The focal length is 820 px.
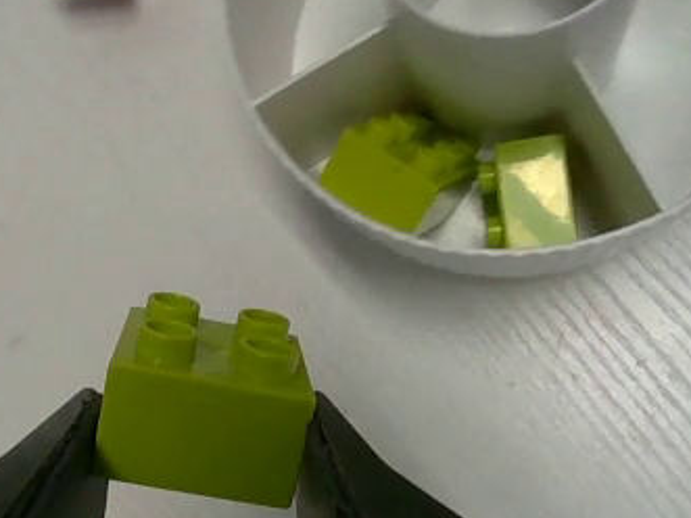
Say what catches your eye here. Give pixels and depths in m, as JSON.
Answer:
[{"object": "lime lego", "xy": [203, 395], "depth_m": 0.119}]

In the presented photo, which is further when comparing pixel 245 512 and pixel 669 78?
pixel 245 512

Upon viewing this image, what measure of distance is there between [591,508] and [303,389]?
0.606 ft

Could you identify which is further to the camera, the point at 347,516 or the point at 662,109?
the point at 662,109

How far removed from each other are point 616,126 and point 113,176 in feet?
0.653

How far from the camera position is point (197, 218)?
0.315m

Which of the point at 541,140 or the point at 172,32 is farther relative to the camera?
the point at 172,32

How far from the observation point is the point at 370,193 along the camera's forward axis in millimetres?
230

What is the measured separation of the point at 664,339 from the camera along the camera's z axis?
0.281m

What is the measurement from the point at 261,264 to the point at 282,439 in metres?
0.189

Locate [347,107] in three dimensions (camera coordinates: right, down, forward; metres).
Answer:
(0.000, -0.042, 0.236)

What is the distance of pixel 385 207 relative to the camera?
0.229 meters

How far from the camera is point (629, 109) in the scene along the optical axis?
0.272m

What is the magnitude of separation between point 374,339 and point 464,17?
0.366 ft

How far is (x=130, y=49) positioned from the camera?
1.081 ft

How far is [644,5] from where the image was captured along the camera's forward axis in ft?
0.890

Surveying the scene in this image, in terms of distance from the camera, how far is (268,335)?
13.8 cm

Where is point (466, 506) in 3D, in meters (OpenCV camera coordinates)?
(0.041, 0.085, 0.284)
